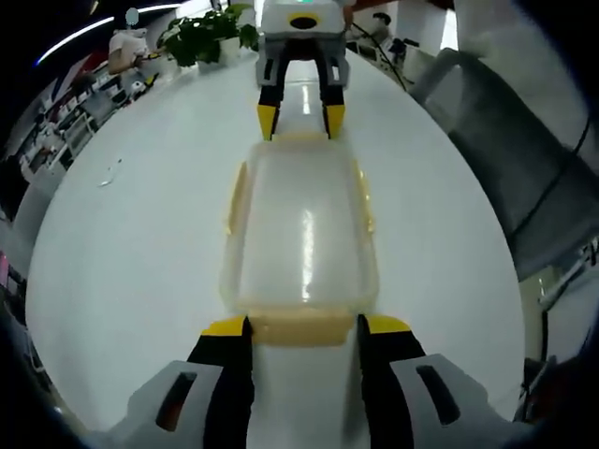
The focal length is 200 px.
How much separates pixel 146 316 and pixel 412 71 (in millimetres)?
3994

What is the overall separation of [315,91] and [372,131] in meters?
0.162

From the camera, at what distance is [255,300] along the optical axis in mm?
128

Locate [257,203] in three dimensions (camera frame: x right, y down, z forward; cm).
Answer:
(-4.1, -1.9, 17.1)

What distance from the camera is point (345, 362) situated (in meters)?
0.107

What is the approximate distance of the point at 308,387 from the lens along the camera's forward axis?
0.321 ft

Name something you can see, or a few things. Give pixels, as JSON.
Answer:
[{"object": "grey mesh chair", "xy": [524, 159]}, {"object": "round white table", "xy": [122, 262]}, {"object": "potted plant", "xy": [201, 38]}, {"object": "clear plastic container", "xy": [301, 229]}]

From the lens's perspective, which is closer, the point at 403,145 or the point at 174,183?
the point at 174,183

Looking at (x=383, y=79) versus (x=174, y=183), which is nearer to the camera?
(x=174, y=183)

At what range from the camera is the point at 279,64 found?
0.519 ft

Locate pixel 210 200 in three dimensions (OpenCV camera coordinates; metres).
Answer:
(-0.092, -0.024, 0.177)

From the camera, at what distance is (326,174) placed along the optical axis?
0.189 metres

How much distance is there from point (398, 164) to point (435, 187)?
0.168 ft

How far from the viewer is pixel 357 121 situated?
249mm

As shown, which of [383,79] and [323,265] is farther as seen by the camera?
[383,79]

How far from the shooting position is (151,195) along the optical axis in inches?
7.27

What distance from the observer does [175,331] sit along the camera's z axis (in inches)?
4.46

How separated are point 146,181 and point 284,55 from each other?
9.11 inches
